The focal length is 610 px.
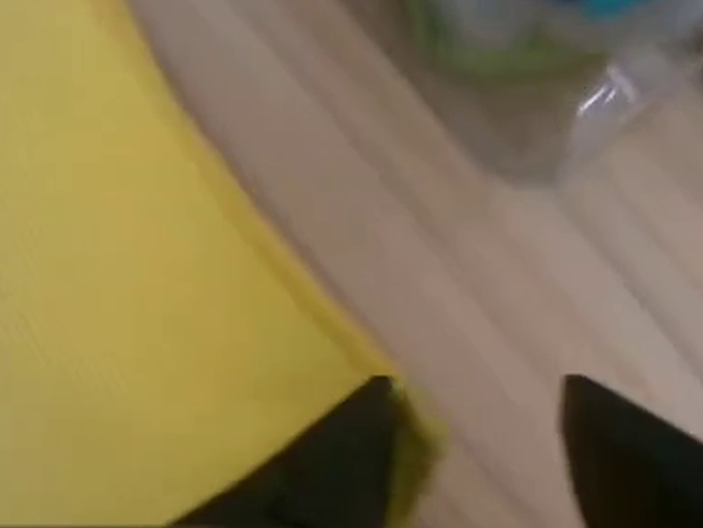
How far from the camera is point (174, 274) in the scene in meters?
0.17

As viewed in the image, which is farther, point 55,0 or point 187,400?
point 55,0

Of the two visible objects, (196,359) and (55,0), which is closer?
(196,359)

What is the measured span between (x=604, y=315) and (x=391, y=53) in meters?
0.12

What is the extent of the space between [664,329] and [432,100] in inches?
4.80

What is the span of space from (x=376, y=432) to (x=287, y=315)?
99mm

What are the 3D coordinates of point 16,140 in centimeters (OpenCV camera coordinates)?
(-9.0, -3.3, 17.9)

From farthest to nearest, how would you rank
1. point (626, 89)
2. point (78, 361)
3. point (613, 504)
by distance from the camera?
point (626, 89) > point (78, 361) > point (613, 504)

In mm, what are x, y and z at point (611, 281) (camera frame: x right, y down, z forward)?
(97, 7, 218)

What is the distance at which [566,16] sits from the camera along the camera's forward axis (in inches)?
6.99

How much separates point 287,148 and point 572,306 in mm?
112

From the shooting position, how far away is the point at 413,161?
21.6cm

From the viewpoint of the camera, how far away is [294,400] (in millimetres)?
169

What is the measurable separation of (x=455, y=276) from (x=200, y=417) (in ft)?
0.30

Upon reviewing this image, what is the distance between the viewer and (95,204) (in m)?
0.18

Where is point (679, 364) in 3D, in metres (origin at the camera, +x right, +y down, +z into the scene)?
(0.121, 0.037, 0.212)

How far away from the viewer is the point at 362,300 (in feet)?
0.62

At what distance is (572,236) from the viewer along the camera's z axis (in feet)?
0.73

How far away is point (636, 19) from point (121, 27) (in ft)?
0.52

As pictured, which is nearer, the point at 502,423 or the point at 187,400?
the point at 187,400

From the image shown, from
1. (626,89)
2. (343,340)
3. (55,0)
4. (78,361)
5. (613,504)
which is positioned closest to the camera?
(613,504)

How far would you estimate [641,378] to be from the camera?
205mm

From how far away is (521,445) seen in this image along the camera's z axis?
18.3 centimetres
